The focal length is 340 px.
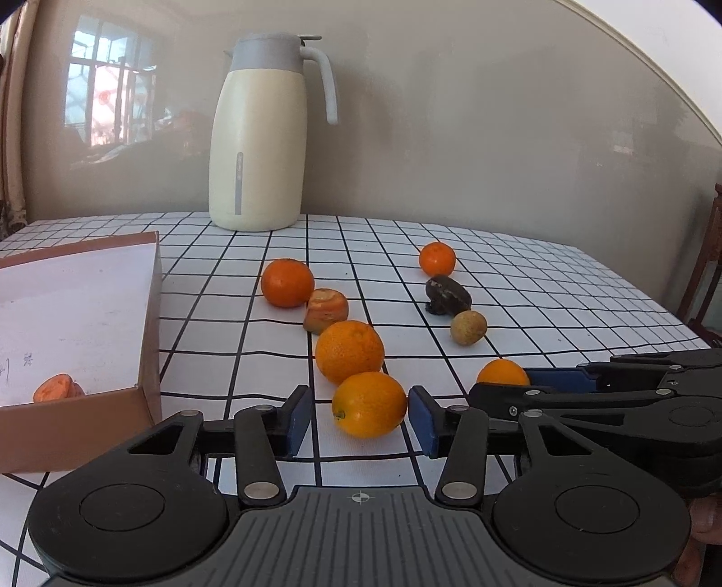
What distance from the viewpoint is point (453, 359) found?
235 mm

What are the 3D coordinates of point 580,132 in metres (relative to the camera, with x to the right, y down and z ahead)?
(0.463, -0.380, 0.528)

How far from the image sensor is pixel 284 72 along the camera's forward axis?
0.334 m

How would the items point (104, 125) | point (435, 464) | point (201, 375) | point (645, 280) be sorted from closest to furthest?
point (435, 464), point (201, 375), point (104, 125), point (645, 280)

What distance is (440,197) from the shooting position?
1.869 ft

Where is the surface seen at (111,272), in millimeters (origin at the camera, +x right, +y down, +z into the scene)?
(-227, -36, 245)

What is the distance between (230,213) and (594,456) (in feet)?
1.419

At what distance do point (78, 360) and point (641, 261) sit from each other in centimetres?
116.1

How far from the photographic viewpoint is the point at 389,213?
0.572 metres

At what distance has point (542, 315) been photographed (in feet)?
1.035

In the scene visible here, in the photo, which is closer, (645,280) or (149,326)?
(149,326)

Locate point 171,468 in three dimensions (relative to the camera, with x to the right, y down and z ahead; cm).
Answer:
(-4.3, 3.5, 6.2)

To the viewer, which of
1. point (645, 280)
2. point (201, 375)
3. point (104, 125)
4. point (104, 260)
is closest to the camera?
point (201, 375)

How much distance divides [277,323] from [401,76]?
0.465 metres

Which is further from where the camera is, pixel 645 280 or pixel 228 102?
pixel 645 280

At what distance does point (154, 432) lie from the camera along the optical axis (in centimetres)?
7.6

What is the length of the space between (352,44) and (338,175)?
0.233 metres

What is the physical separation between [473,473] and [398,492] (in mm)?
18

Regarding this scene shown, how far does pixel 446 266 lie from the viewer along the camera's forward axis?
34.3cm

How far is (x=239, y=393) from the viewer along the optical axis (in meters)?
0.179

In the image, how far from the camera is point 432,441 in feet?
0.325

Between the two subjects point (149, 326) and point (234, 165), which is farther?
point (234, 165)

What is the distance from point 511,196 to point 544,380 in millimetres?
520
